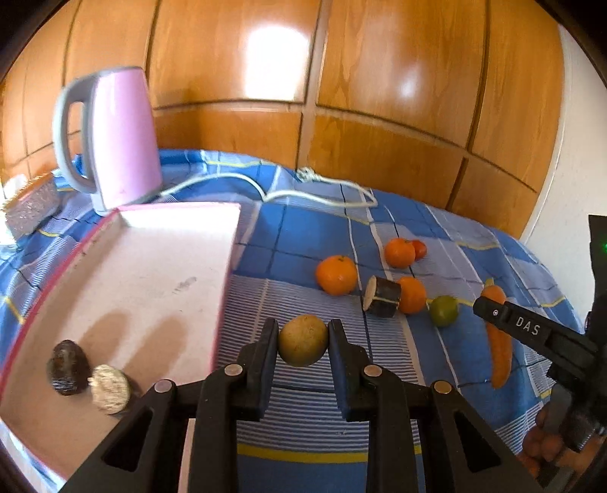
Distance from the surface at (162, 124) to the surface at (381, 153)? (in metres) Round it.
0.50

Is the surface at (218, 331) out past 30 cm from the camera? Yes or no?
No.

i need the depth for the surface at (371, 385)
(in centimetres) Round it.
7

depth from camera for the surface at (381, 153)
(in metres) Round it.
0.44

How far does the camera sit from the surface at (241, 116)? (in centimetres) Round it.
40

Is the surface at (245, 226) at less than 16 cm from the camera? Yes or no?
No.

